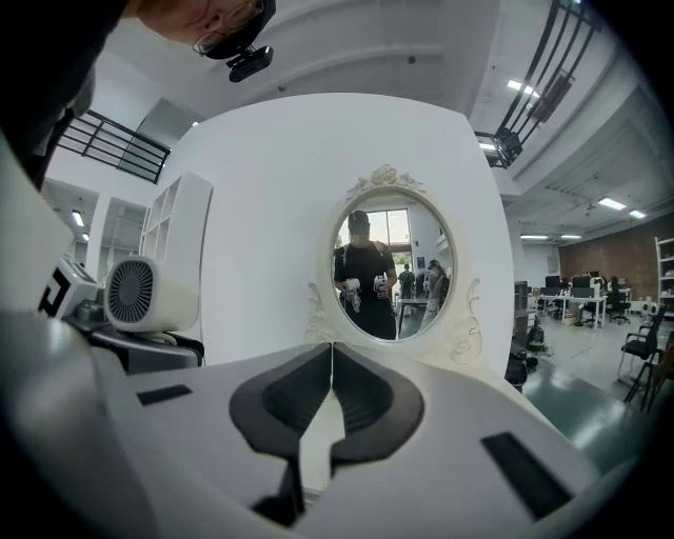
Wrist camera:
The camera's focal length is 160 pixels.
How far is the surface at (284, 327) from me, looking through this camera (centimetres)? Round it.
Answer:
63
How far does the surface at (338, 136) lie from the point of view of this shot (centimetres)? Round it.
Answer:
63
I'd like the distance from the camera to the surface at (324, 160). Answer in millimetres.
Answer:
641
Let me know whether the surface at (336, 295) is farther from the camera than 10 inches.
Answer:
Yes
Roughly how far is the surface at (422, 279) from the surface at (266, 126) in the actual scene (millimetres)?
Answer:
1294
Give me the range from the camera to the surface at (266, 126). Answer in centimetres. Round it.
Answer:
82
